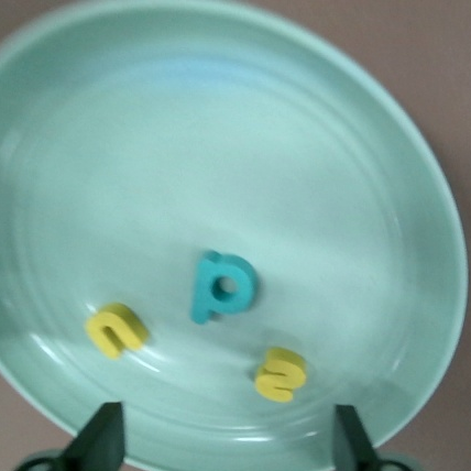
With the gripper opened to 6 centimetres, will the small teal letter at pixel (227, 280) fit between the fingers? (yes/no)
Yes.
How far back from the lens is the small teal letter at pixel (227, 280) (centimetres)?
17.7
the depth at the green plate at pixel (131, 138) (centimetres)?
15.7
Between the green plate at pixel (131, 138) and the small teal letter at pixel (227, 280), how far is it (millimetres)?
66
